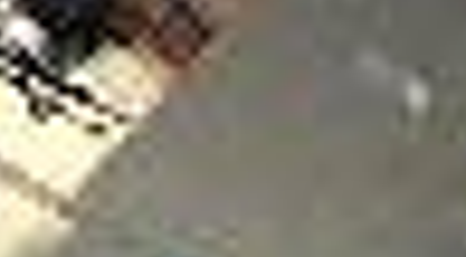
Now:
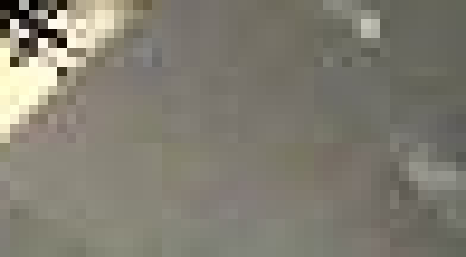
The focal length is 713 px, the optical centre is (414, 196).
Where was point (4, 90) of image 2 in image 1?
[31, 147]
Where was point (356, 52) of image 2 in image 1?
[399, 106]
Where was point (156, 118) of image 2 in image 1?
[204, 179]
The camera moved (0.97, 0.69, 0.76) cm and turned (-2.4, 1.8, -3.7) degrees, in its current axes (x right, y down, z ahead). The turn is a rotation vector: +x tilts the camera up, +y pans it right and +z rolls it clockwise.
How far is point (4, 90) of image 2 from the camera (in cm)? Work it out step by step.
Same point in image 1: (31, 147)
Lens distortion: too large to triangulate
Depth ≈ 247.1 cm
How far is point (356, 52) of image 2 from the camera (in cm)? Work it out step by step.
Same point in image 1: (399, 106)
Lens distortion: small
Without the rotation = (399, 106) rotated by (2.4, -1.8, 3.7) degrees = (383, 74)
Parallax in x = 383 - 356 = 27 px
Pixels from centre = 383 - 414 = -31 px
Depth = (focal length · move right - pixels from centre · move ahead) / parallax = (713 · 0.97 - (-31) · 0.76) / 27 = (691.61 - (-23.56)) / 27 = 715.17 / 27 = 26.5 cm
